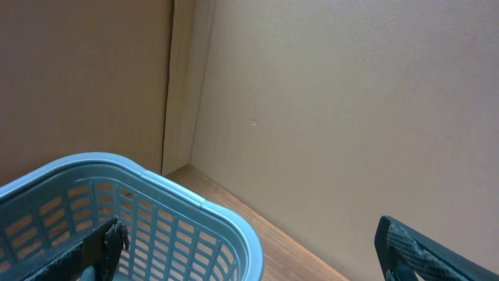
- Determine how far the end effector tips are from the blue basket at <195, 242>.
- 0.294 m.
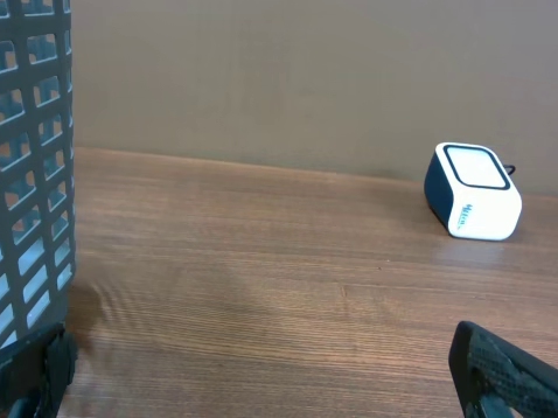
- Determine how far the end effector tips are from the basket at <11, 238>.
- 0.172 m.
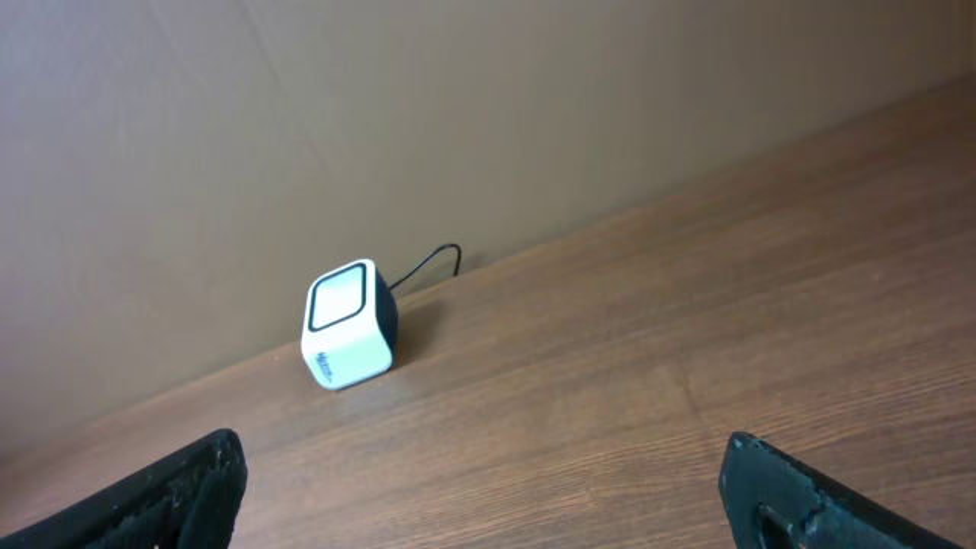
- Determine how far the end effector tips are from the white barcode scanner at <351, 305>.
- 0.449 m.
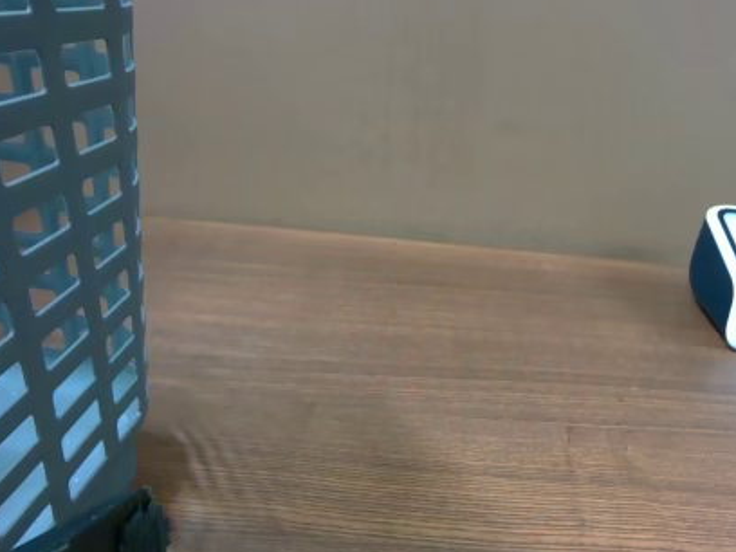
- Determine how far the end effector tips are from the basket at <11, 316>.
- 0.168 m.
